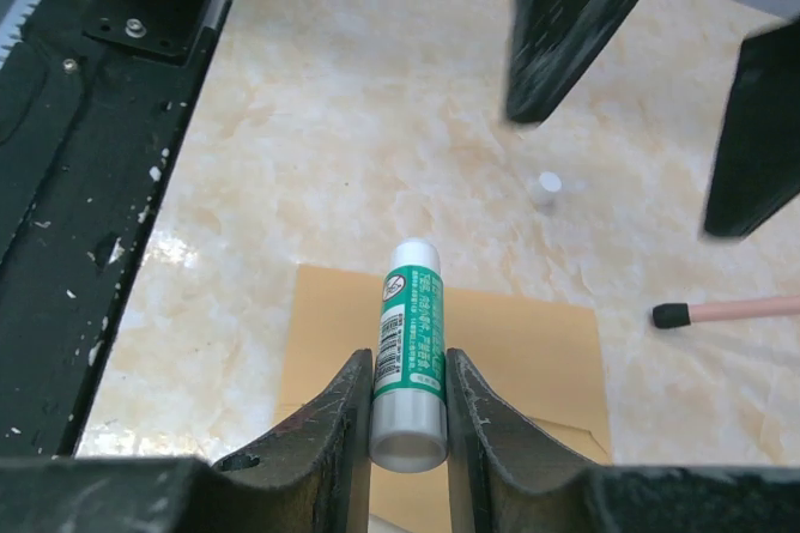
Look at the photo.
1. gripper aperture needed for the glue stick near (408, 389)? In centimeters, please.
Maybe 1.7 centimeters.
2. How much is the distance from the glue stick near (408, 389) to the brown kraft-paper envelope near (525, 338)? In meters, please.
About 0.253 meters.
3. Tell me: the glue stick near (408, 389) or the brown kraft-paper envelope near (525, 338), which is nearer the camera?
The closer one is the glue stick.
